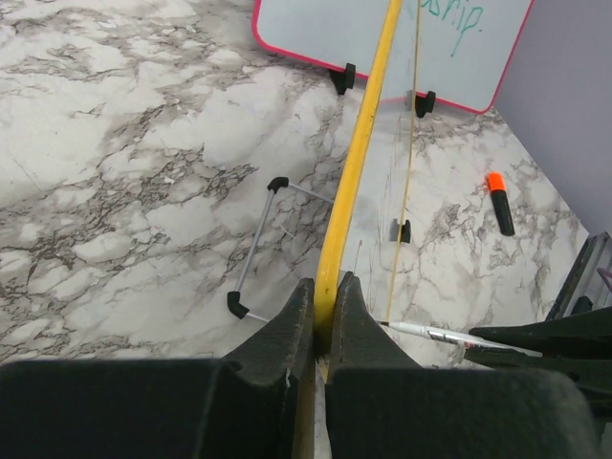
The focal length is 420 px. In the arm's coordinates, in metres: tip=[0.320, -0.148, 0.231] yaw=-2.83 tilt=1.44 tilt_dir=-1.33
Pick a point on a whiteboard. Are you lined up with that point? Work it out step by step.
Whiteboard: pixel (322, 32)
Where the gripper would land if lowered vertically: (191, 391)
Error right in the image ≈ 0.066 m
Error up in the image ≈ 0.415 m
Image right, in the arm's axes = (cos(yaw), sin(yaw)) = (cos(-2.83), sin(-2.83)) = (-0.952, -0.307)
Image up, in the arm's axes = (-sin(yaw), cos(yaw)) = (0.307, -0.952)
Move = error right × image right + error up × image up = 0.066 × (-0.952, -0.307) + 0.415 × (0.307, -0.952) = (0.065, -0.415) m
Target = tip + move = (0.320, -0.148) + (0.065, -0.415) = (0.385, -0.563) m
Length of the move = √(0.065² + (-0.415)²) = 0.420 m
Lined up (within 0.02 m)? 0.420 ≥ 0.02, so no
